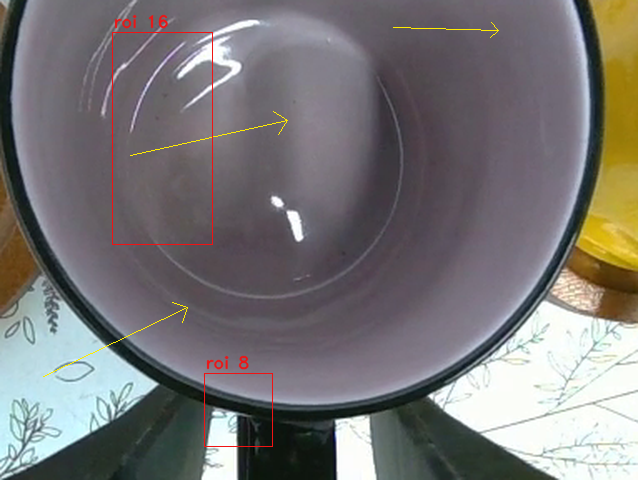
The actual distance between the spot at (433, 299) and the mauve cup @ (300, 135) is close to 5 centimetres.
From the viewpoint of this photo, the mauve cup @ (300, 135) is 14 centimetres away.
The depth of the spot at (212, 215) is 14 centimetres.
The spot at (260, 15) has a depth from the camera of 13 centimetres.
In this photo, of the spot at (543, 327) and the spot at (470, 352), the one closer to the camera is the spot at (470, 352).
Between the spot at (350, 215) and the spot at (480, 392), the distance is 9 centimetres.
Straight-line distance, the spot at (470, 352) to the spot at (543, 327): 11 centimetres.
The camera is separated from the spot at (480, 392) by 20 centimetres.
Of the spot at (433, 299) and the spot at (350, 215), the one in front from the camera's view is the spot at (433, 299).
